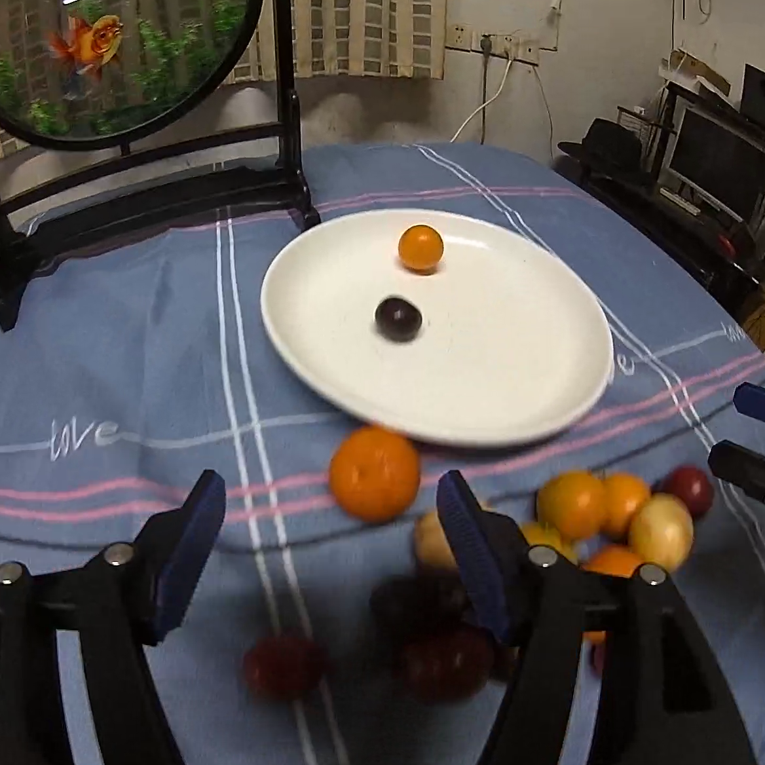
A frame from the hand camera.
[request] is the large orange thinner than 0.032 meters across
Return a boolean.
[reply] false
[request] Which is at less depth: the large orange or the dark plum?
[reply] the large orange
[request] Teleop here, how wide is the dark plum so I can set the jaws? No need to be exact.
[reply] 0.03 meters
[request] I'd like the distance from the camera to the white plate. No need to be exact.
[reply] 0.26 meters
